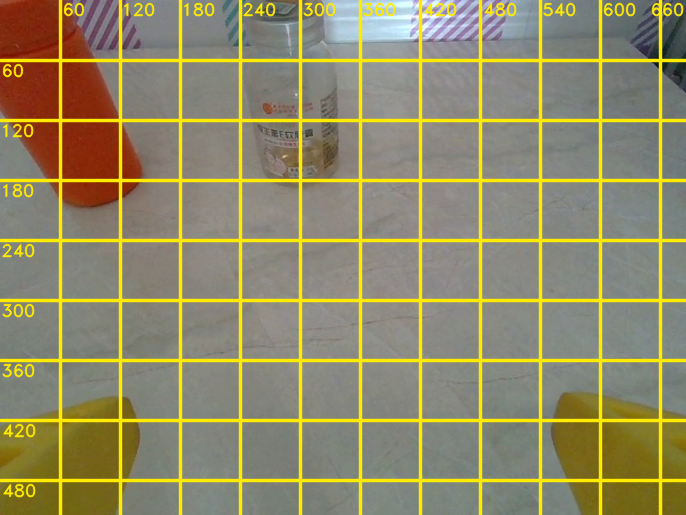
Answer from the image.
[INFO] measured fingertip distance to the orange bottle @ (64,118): 8.4 inches
